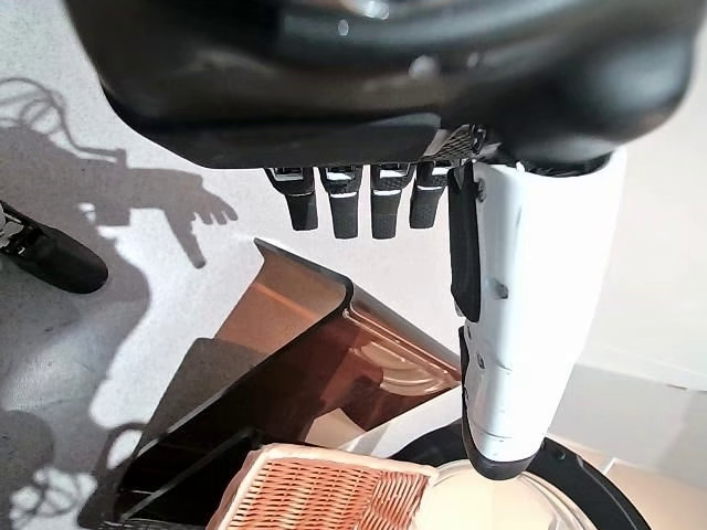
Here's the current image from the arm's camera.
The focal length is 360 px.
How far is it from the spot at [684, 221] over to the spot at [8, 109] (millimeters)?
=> 1823
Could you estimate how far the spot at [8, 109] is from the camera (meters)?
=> 0.447
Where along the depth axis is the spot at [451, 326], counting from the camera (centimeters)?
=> 108.7
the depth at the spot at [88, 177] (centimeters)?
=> 50.4
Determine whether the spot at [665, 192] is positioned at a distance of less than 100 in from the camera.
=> yes
